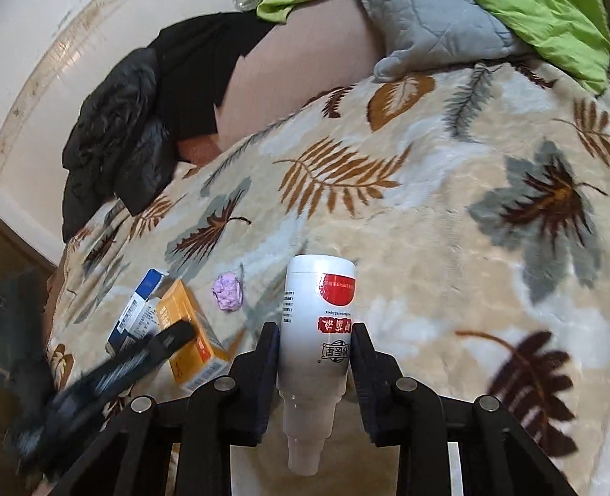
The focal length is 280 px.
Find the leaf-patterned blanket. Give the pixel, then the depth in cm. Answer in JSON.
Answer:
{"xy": [453, 239], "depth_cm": 18.5}

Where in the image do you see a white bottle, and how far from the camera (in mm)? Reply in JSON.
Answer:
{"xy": [319, 312], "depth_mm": 107}

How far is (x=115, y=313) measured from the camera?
0.316 meters

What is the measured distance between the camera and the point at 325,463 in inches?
5.23

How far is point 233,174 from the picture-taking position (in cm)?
40.4

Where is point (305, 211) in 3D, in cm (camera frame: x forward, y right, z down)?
(27.5, 0.1, -3.6)

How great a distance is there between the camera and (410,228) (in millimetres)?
212

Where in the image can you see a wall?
[43, 11]

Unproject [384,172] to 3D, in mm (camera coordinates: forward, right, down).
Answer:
(265, 79, -76)

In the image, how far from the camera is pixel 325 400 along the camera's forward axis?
10.5cm

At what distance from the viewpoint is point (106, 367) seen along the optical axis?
11.2 centimetres

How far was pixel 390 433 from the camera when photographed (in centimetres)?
6.0

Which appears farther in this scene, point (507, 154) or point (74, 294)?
point (74, 294)

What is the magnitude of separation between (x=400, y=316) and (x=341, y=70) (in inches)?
19.13

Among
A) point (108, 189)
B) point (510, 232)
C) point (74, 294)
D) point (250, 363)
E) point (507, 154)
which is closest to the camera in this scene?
point (250, 363)

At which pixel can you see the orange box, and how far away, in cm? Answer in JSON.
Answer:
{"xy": [191, 357], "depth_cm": 20.0}

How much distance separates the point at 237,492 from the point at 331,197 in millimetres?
270

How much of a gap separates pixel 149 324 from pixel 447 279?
0.283 m

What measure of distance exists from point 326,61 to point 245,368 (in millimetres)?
544

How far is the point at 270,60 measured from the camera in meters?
0.446
